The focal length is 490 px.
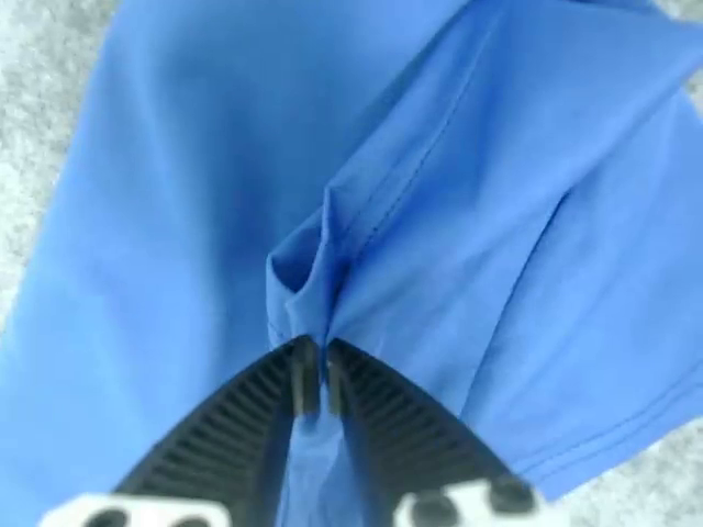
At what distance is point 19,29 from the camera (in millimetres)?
142

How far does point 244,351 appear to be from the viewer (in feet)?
0.486

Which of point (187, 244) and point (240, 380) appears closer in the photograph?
point (240, 380)

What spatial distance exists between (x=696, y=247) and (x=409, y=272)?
79 millimetres

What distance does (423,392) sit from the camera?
0.104m

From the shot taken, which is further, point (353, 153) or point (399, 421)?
point (353, 153)

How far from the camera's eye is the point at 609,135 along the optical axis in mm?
115

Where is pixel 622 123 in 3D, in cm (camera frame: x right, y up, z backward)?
(6.2, 3.2, -11.4)

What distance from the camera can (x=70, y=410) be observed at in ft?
0.540

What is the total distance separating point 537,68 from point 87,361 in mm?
152

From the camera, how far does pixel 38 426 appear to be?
17.5 cm

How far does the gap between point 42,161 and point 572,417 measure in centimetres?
17.8

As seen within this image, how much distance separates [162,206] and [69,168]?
3.1 centimetres

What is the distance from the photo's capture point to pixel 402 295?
0.443ft

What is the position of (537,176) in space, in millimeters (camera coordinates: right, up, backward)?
(45, 21, -120)

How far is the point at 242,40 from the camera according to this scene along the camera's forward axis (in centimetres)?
12.5

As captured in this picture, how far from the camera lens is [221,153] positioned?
5.29 inches

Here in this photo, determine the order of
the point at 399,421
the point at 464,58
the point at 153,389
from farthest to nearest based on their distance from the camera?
the point at 153,389 > the point at 464,58 > the point at 399,421

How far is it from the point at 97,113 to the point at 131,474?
3.76 inches

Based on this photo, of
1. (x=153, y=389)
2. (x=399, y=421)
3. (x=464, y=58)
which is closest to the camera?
(x=399, y=421)

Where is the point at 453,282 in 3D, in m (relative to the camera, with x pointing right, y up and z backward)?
(0.028, -0.005, -0.135)

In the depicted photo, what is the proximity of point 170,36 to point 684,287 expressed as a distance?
0.152 metres
